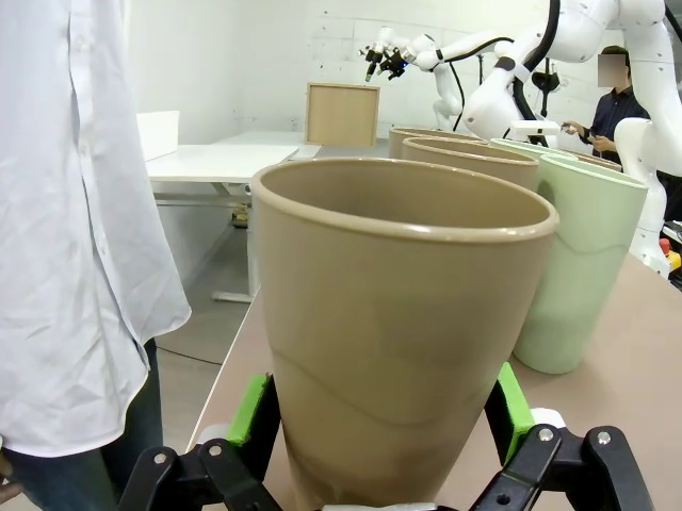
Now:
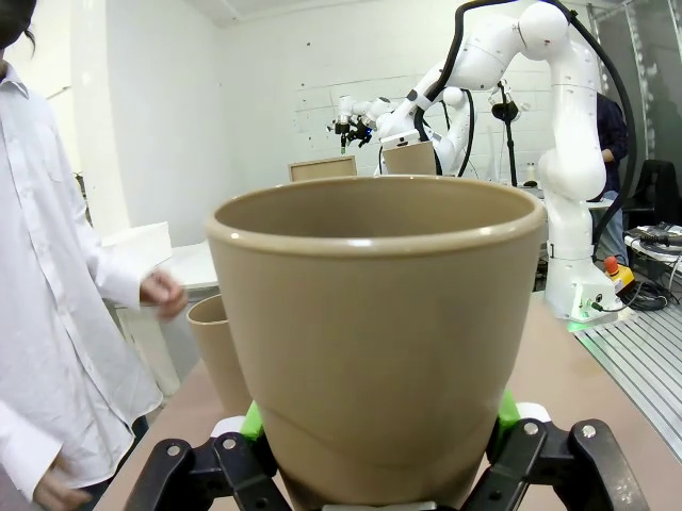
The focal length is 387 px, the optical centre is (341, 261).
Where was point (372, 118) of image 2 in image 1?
[412, 53]
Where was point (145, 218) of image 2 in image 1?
[143, 113]
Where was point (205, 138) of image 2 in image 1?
[215, 45]
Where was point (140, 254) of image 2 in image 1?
[143, 142]
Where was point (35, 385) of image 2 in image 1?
[12, 267]
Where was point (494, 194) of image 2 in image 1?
moved
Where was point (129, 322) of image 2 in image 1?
hidden
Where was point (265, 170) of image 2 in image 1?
[269, 92]
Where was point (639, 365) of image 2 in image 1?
out of view
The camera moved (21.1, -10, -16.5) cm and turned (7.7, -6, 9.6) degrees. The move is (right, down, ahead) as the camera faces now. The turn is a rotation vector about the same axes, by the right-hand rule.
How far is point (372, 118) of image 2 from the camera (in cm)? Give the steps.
Same point in image 1: (412, 53)
Lens distortion: too large to triangulate
Estimated depth ≈ 196.2 cm
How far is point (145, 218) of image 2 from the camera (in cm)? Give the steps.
Same point in image 1: (143, 113)
Lens distortion: too large to triangulate
Estimated depth ≈ 196.4 cm
